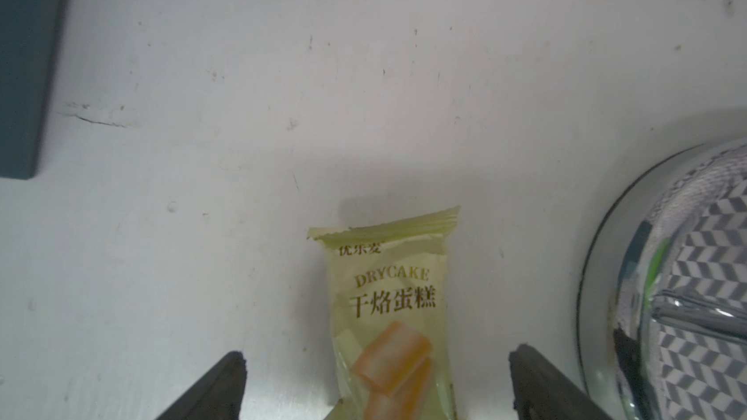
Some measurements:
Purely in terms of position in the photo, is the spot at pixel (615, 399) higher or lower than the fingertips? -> lower
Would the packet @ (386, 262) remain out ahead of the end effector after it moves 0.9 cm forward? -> yep
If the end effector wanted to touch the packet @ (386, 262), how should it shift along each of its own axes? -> right: 0.6 cm; up: 2.0 cm; forward: 2.0 cm
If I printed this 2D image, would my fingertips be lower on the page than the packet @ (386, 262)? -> yep
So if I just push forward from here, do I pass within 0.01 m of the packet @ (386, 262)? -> nope
